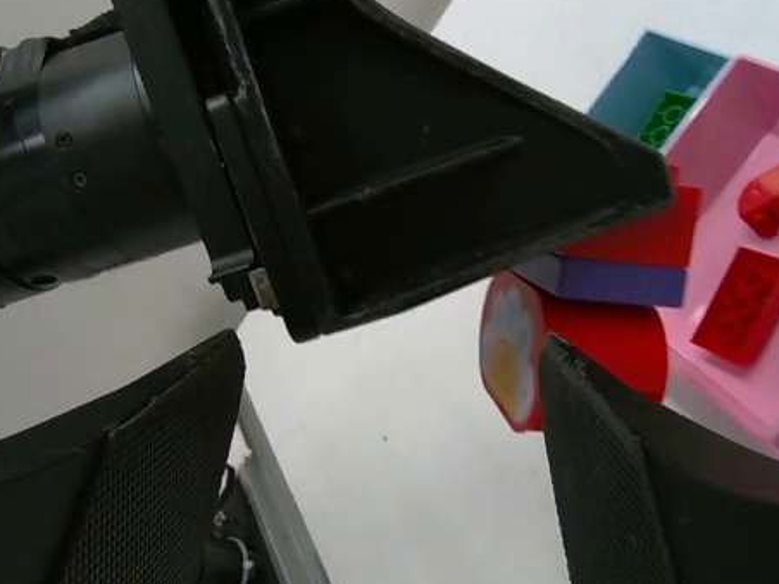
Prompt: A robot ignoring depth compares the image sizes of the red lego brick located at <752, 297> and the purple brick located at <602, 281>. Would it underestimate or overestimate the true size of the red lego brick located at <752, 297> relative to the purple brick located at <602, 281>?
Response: underestimate

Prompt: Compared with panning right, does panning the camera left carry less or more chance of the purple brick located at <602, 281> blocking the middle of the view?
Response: less

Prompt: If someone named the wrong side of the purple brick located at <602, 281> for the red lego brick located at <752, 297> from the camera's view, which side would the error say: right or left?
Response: left

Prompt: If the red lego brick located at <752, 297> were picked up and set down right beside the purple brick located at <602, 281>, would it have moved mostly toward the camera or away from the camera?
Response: toward the camera

